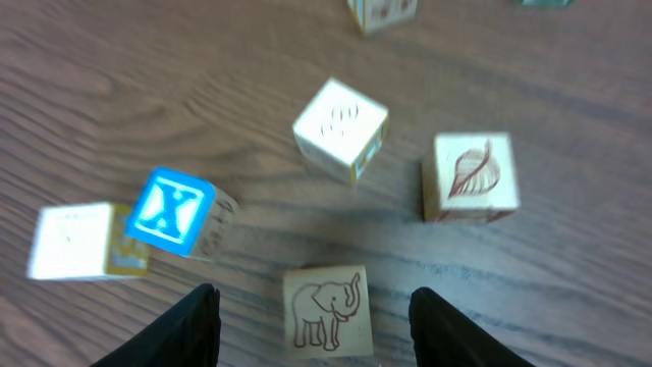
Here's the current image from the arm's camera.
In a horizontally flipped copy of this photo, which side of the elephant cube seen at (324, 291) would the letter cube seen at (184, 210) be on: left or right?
right
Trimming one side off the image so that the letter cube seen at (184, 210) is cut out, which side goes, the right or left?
left
